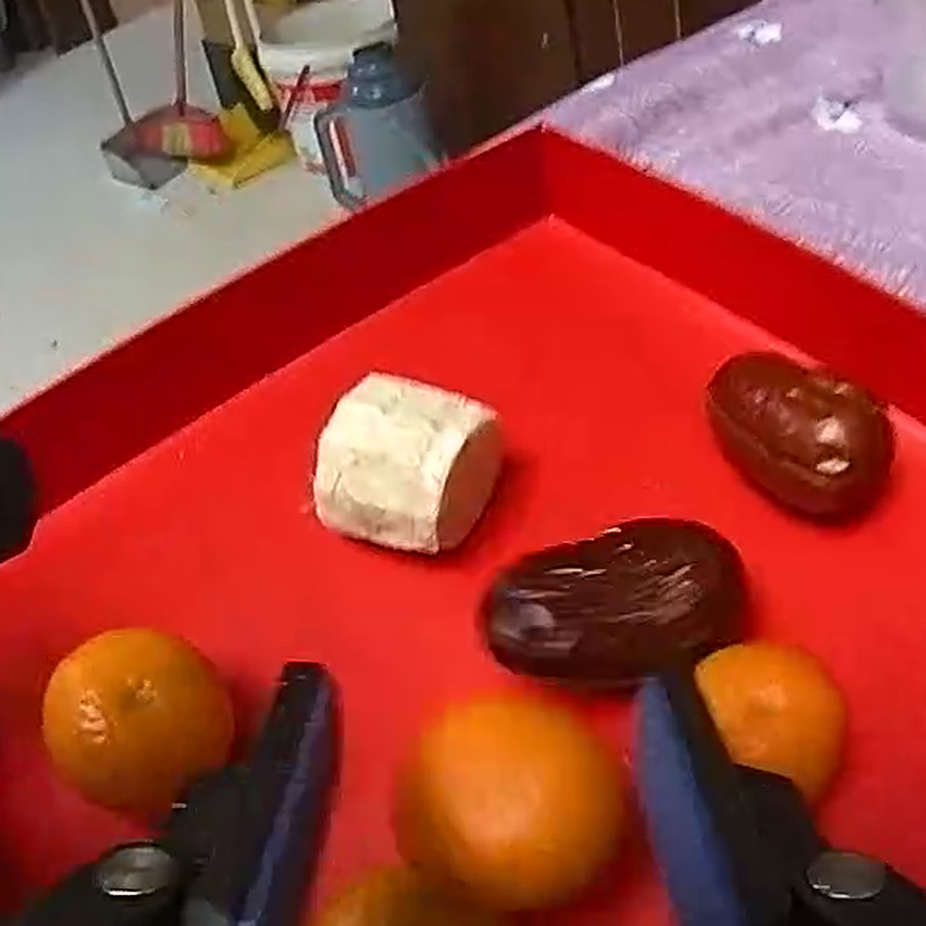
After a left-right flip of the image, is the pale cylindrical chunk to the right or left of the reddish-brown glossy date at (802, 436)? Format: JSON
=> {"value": "right"}
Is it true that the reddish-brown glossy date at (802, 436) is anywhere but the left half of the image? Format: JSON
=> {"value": "yes"}
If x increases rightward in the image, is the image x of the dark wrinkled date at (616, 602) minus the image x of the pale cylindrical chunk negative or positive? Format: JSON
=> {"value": "positive"}
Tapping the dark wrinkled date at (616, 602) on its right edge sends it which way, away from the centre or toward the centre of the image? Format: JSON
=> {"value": "toward the centre"}
